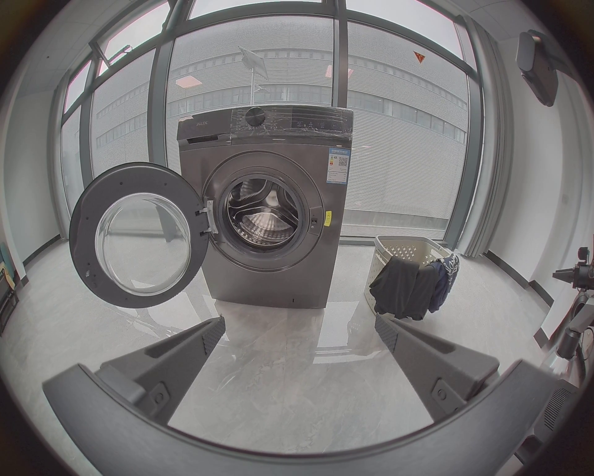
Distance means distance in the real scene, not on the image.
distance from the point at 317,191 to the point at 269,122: 258 mm
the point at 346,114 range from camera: 397 mm
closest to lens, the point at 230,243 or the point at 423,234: the point at 230,243
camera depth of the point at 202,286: 853 mm
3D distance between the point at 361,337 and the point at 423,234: 1444 mm
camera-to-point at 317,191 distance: 508 mm
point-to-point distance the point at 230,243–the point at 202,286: 476 mm
